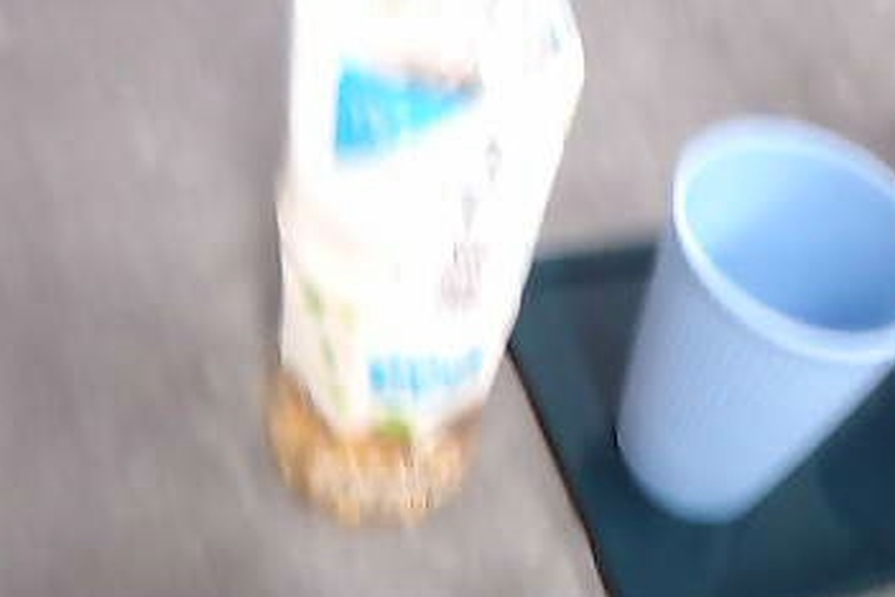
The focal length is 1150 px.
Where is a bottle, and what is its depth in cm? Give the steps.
Pixel: (437, 49)
Endpoints: (286, 148), (556, 165)
Apparent size = √((556 − 286)² + (165 − 148)²) = 271 px
True size ≈ 6.0 cm
Depth = focal length × true size / apparent size = 1150 × 6.0 / 271 = 25.5 cm
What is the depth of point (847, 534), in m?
0.403
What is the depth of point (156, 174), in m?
0.424
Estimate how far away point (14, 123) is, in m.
0.421
